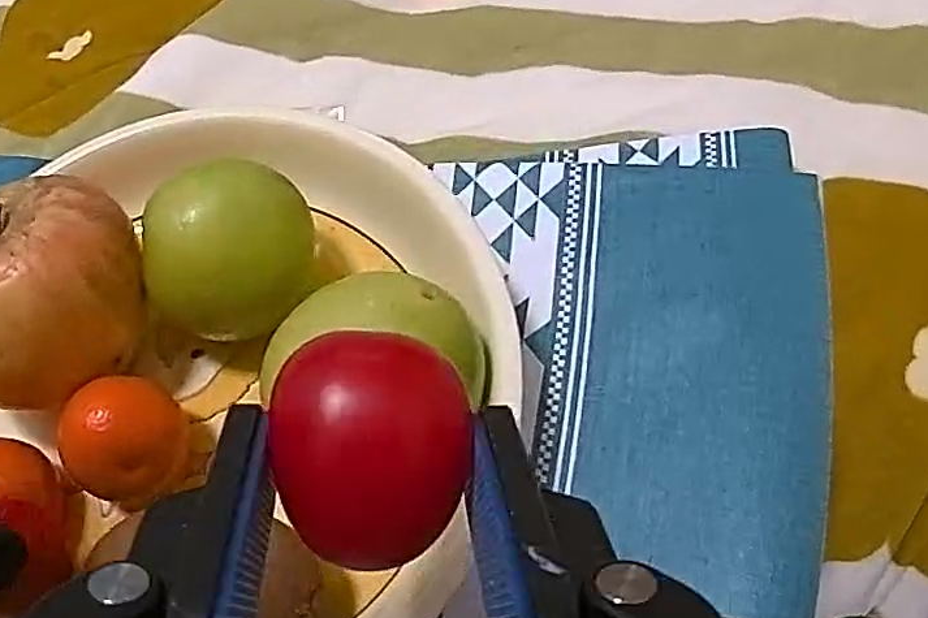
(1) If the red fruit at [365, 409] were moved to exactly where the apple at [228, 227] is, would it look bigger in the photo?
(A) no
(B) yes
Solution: A
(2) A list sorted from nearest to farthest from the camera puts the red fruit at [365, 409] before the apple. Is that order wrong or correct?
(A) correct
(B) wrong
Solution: A
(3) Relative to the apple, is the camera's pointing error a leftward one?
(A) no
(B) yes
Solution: A
